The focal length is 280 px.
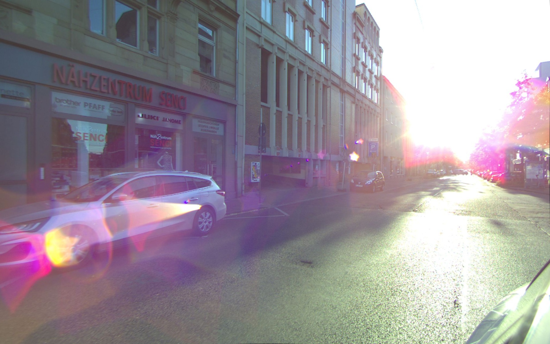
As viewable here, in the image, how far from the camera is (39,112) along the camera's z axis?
7.58m

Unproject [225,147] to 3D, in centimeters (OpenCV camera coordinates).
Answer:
(-219, -97, 1345)

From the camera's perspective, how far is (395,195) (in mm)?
15894

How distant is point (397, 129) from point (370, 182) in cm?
2916

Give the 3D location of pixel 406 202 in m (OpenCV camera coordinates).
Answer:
(5.87, 1.42, 12.36)

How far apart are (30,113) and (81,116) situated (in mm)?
1199

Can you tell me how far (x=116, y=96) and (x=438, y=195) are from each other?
15878 mm

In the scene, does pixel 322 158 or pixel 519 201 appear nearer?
pixel 519 201

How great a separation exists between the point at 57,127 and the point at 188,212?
26.8 ft

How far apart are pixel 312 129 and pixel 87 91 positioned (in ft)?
49.5

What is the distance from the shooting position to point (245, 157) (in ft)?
48.2

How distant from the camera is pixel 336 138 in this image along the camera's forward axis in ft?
80.9

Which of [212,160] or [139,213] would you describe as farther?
[212,160]

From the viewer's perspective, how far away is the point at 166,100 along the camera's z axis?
1066 centimetres

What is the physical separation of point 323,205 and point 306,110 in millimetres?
9918

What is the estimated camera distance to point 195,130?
12.0 metres

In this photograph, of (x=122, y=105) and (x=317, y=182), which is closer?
(x=122, y=105)

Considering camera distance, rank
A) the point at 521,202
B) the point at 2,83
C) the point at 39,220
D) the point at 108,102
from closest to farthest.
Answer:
the point at 39,220, the point at 2,83, the point at 108,102, the point at 521,202

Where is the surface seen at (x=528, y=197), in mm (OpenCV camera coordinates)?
(14285, 1525, 15827)

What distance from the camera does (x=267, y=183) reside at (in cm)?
2024

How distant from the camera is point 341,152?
82.9ft

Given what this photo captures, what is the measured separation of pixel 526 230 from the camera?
6.66 m

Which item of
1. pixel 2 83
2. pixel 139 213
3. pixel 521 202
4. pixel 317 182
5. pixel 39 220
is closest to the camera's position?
pixel 39 220
